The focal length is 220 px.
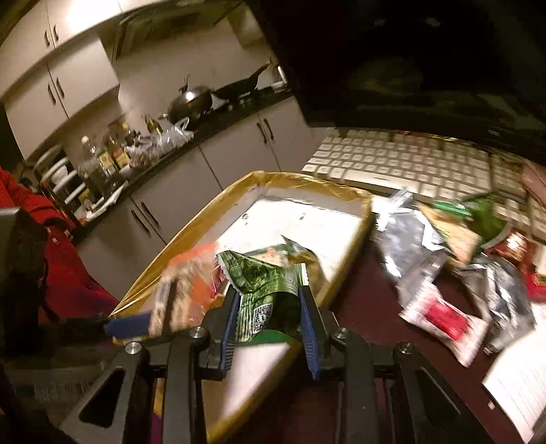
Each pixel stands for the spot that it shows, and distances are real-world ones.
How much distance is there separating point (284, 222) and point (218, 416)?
0.228 meters

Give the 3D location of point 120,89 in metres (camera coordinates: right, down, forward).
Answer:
(-0.890, -0.802, 0.886)

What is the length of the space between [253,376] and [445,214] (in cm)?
23.2

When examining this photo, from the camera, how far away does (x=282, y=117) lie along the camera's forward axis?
3.796 feet

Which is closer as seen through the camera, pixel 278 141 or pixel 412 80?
pixel 412 80

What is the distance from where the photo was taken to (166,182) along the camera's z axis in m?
0.838

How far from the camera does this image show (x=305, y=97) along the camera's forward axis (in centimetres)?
35.4

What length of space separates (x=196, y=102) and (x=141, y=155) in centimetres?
43.1

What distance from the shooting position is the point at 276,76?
153.6 centimetres

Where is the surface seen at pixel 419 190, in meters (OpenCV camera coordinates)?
(0.166, -0.037, 0.208)

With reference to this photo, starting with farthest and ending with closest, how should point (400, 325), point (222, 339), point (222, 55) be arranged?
point (222, 55), point (400, 325), point (222, 339)

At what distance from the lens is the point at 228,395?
13.7 cm

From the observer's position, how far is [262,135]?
3.614 feet

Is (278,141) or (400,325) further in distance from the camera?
(278,141)

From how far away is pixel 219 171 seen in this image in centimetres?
99.4

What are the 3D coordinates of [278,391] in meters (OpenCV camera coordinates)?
(0.005, 0.130, 0.132)

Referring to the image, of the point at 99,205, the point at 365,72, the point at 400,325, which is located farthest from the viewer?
the point at 99,205

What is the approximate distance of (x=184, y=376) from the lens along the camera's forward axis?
52mm

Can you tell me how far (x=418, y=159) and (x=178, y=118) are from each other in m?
1.130

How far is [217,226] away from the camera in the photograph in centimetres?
28.7

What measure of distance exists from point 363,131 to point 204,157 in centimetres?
77.2

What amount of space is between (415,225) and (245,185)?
8.86 inches

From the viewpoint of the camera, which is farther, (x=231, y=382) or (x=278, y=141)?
(x=278, y=141)
